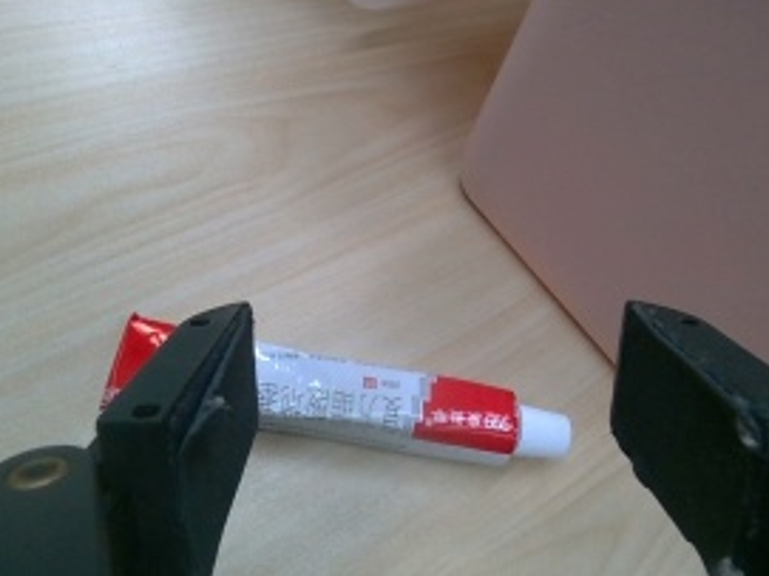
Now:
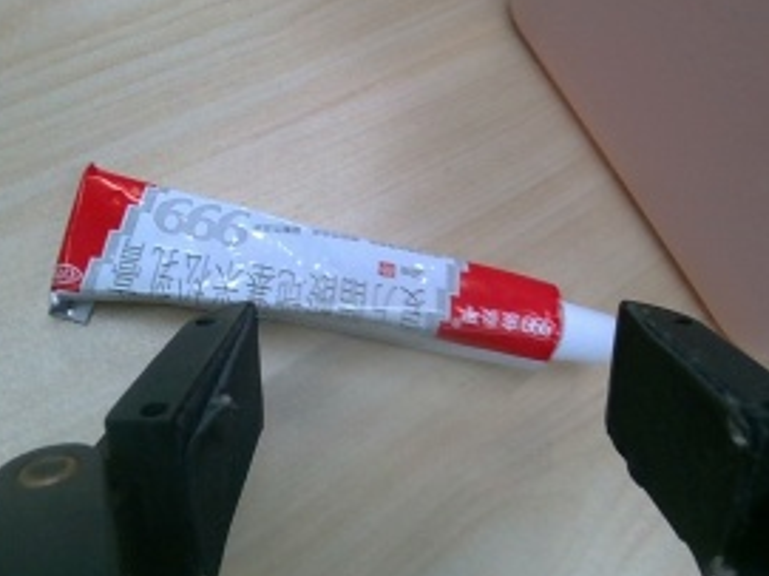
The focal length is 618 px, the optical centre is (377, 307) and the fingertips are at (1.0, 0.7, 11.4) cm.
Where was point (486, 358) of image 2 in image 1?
[460, 457]
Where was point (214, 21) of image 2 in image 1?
[230, 206]
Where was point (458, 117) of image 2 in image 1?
[425, 267]
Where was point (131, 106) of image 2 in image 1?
[166, 270]
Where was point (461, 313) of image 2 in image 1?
[433, 415]
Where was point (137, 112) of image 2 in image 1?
[170, 274]
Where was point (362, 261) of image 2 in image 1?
[349, 377]
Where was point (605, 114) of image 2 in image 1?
[544, 257]
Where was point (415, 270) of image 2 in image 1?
[393, 382]
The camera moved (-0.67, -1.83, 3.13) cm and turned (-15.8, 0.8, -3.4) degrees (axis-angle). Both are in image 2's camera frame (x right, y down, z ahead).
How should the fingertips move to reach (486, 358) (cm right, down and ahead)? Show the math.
In image 1: (460, 457)
Lens distortion: small
Corrected for the turn = (460, 457) rotated by (15.8, -0.8, 3.4) degrees = (445, 288)
Parallax in y = 288 - 358 = -70 px
Pixels from centre = 288 - 307 = -19 px
Depth = (focal length · move down - pixels from centre · move ahead) / parallax = (618 · (-1.83) - (-19) · 3.13) / (-70) = (-1130.94 - (-59.47)) / (-70) = -1071.47 / (-70) = 15.3 cm
Right of the camera = (x - centre x) · depth / focal length = (486 - 377) · 15.3 / 618 = 2.7 cm
Down from the camera = (y - centre y) · depth / focal length = (358 - 307) · 15.3 / 618 = 1.3 cm
From the fingertips = (right, down, depth) - fingertips = (2.7, 1.3, 15.3) - (1.0, 0.7, 11.4) = (1.7, 0.6, 3.9) cm
Is that point where the fingertips would close? no
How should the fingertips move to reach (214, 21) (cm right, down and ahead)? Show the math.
In image 1: (230, 206)
Lens distortion: small, but the point shifts too little to triangulate reliably
Estimated depth ≈ 15.9 cm
Right of the camera = (x - centre x) · depth / focal length = (214 - 377) · 15.9 / 618 = -4.2 cm
Down from the camera = (y - centre y) · depth / focal length = (21 - 307) · 15.9 / 618 = -7.4 cm
From the fingertips = (right, down, depth) - fingertips = (-4.2, -7.4, 15.9) - (1.0, 0.7, 11.4) = (-5.2, -8.1, 4.5) cm
Is that point where the fingertips would close? no
